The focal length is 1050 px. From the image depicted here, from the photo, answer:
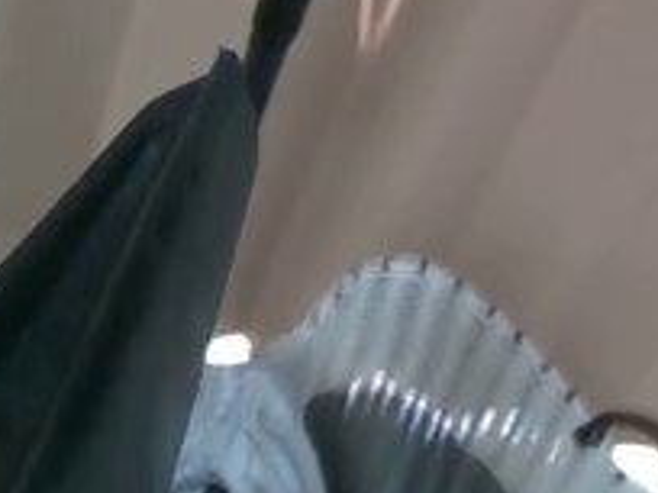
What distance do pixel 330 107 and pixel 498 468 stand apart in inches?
14.36

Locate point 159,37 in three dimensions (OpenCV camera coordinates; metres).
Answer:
(-0.142, -0.183, 0.959)

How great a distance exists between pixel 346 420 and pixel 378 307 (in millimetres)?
135

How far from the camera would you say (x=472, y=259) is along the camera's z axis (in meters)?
1.145

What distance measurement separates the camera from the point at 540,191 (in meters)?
1.067

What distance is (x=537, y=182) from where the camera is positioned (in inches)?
41.73

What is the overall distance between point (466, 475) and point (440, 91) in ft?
1.137

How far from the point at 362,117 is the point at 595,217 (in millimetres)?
277

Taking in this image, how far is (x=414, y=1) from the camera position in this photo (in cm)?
90.4

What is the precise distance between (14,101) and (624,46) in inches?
21.95

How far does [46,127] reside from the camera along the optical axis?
1056 mm

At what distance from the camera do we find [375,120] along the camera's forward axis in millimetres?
1017

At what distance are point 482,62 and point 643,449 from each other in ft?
1.277

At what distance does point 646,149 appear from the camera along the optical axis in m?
1.022

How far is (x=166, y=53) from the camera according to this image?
973 mm

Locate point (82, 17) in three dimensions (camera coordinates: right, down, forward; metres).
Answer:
(-0.204, -0.196, 0.950)

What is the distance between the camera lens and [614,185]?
1064mm

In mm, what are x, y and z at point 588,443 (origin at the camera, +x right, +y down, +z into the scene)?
(196, 149, 785)
